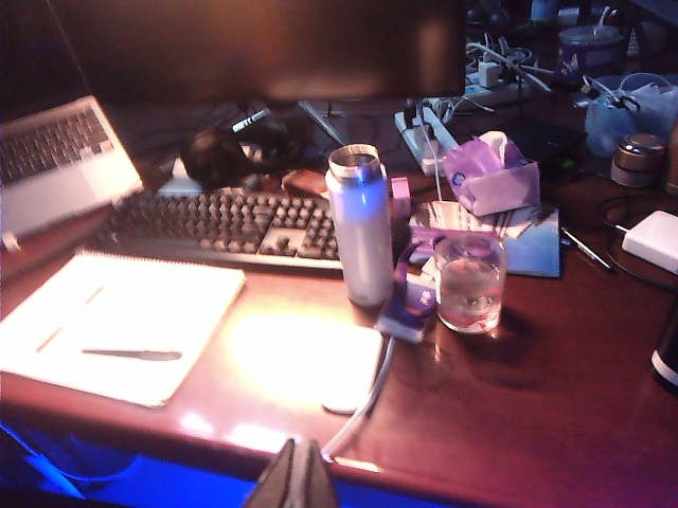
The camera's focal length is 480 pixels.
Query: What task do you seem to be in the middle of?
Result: Possibly reaching toward items on a cluttered desk
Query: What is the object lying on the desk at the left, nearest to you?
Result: An open spiral notebook
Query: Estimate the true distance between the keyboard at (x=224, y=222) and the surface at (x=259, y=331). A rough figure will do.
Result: 224 millimetres.
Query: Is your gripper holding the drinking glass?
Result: No, the glass is standing on the desk.
